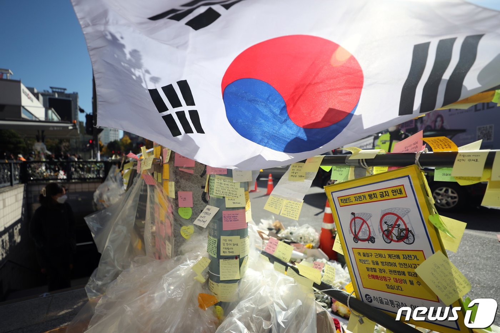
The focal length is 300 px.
**What's the camera's distance to the orange traffic cone at (327, 233), in cm? No need to be exact. Number only.**
342

**Could you estimate how far the person wearing face mask at (54, 236) is from the camera, in cm? No need to be exact. Number only.**
398

**Find the depth of the spot at pixel (275, 5). I need it in cm. No need to be exact. Number only.**
88

**State how much farther from the camera the spot at pixel (361, 269) is than the spot at pixel (392, 108). I need it in cm. No need to be exact. Number only.**
31

**Tell me the distance from the viewpoint to the spot at pixel (235, 81). I need it in cm. No need to be exact. Number only.**
105

**Next, the distance between the person wearing face mask at (54, 236) and the orange traffic cone at (327, 233). I need it in cm. No need to be exact. Number only.**
356

**Say how far the spot at pixel (235, 81) is from the spot at pixel (361, 269). I need it in cm. No need to be exact. Number only.**
89

